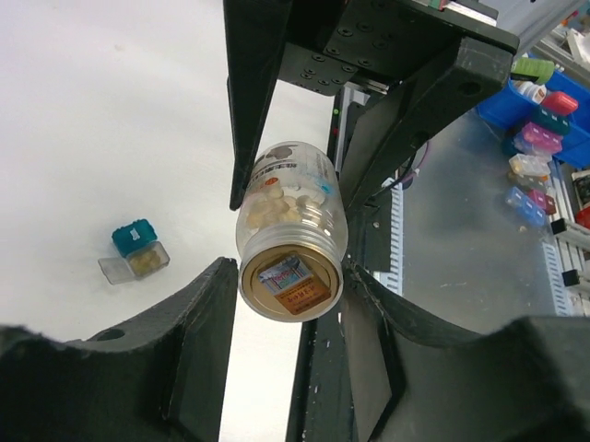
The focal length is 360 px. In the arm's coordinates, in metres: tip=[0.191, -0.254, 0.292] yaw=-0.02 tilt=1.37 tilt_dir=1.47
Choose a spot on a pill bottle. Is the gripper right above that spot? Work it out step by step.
Pill bottle: pixel (291, 229)
Spot straight below the gripper: (287, 267)
Gap right in the picture ≈ -0.007 m
Gap up in the picture ≈ 0.006 m
Picture right, in the arm's axes = (cos(yaw), sin(yaw)) = (cos(-0.02), sin(-0.02)) = (1.000, -0.020)
Picture up, in the arm's axes = (-sin(yaw), cos(yaw)) = (0.020, 1.000)
Move = gap right * picture right + gap up * picture up = -0.007 * (1.000, -0.020) + 0.006 * (0.020, 1.000) = (-0.007, 0.006) m
Goal = tip + move = (0.191, -0.254) + (-0.007, 0.006) = (0.184, -0.248) m
Length of the move = sqrt((-0.007)^2 + 0.006^2) = 0.009 m
Lined up (within 0.02 m)? 0.009 < 0.02, so yes
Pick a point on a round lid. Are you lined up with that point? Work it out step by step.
Round lid: pixel (289, 283)
Spot straight below the gripper: (287, 267)
Gap right in the picture ≈ -0.003 m
Gap up in the picture ≈ -0.010 m
Picture right, in the arm's axes = (cos(yaw), sin(yaw)) = (cos(-0.02), sin(-0.02)) = (1.000, -0.020)
Picture up, in the arm's axes = (-sin(yaw), cos(yaw)) = (0.020, 1.000)
Move = gap right * picture right + gap up * picture up = -0.003 * (1.000, -0.020) + (-0.010) * (0.020, 1.000) = (-0.003, -0.010) m
Goal = tip + move = (0.191, -0.254) + (-0.003, -0.010) = (0.188, -0.264) m
Length of the move = sqrt((-0.003)^2 + (-0.010)^2) = 0.010 m
Lined up (within 0.02 m)? 0.010 < 0.02, so yes
